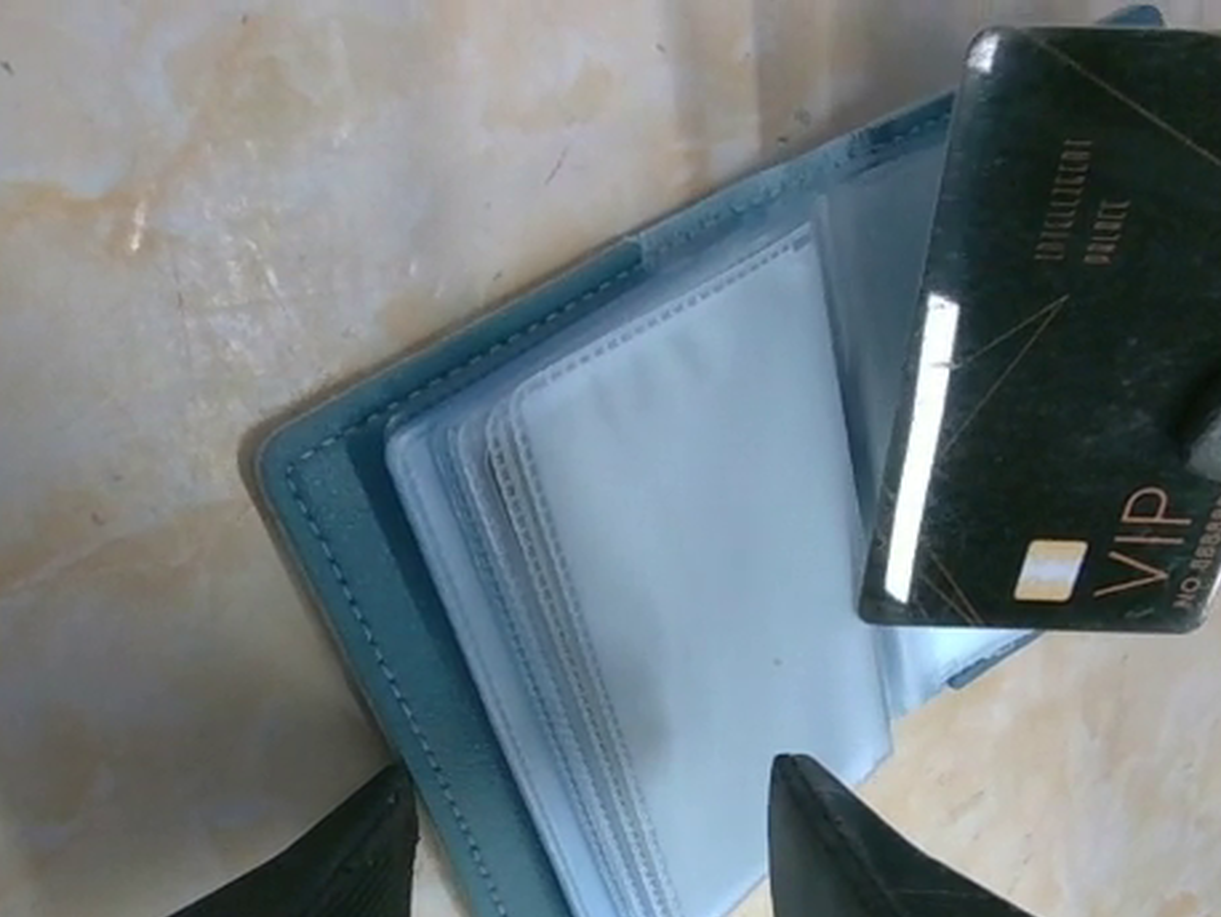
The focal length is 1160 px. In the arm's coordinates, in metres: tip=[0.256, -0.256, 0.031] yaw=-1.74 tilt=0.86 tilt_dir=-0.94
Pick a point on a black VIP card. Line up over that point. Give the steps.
Black VIP card: at (1179, 161)
Going straight down, the gripper lands at: (562, 765)
Error right in the image ~ 0.060 m
Error up in the image ~ 0.076 m
Image right, in the arm's axes = (cos(yaw), sin(yaw)) = (cos(-1.74), sin(-1.74)) = (-0.168, -0.986)
Image up, in the arm's axes = (-sin(yaw), cos(yaw)) = (0.986, -0.168)
Move = error right * image right + error up * image up = 0.060 * (-0.168, -0.986) + 0.076 * (0.986, -0.168) = (0.065, -0.072) m
Goal = tip + move = (0.256, -0.256) + (0.065, -0.072) = (0.321, -0.328) m
Distance to move = sqrt(0.065**2 + (-0.072)**2) = 0.097 m
Lined up to begin with (within 0.02 m)? 0.097 >= 0.02, so no
